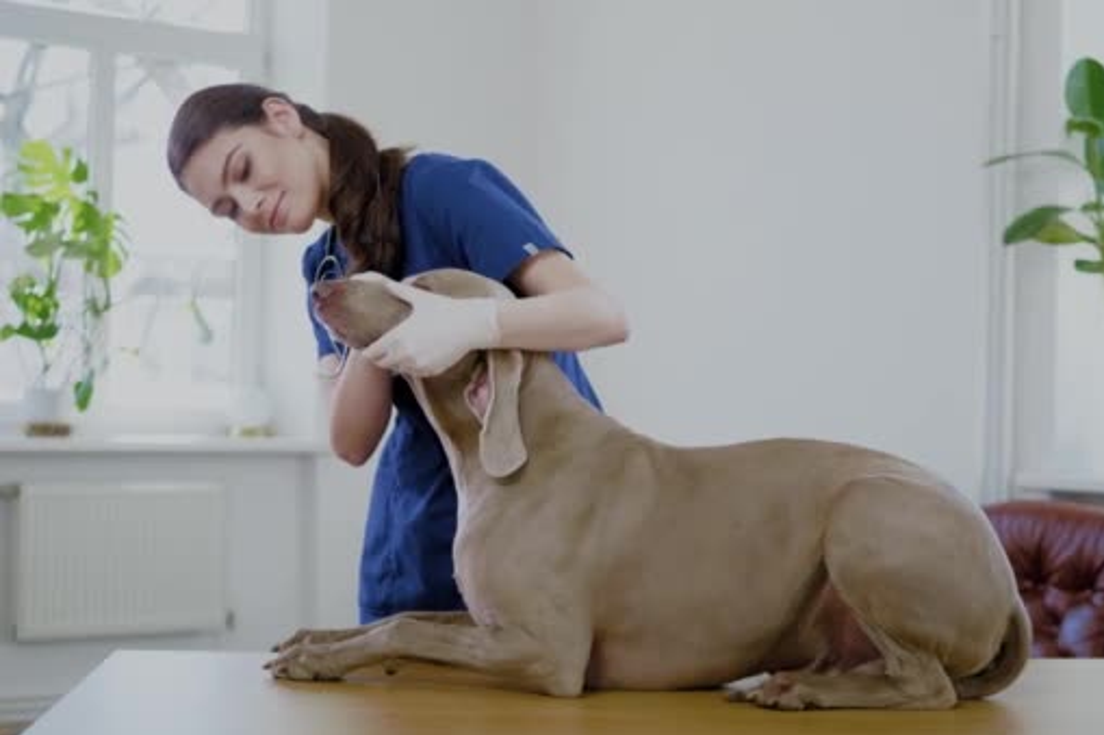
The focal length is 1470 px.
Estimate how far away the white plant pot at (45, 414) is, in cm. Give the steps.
Opposite edges: (48, 386), (48, 437)
Real size ≈ 14.9 cm
Size in pixels = 437 − 386 = 51 px
Distance = focal length × real size / size in pixels = 1470 × 14.9 / 51 = 429.5 cm
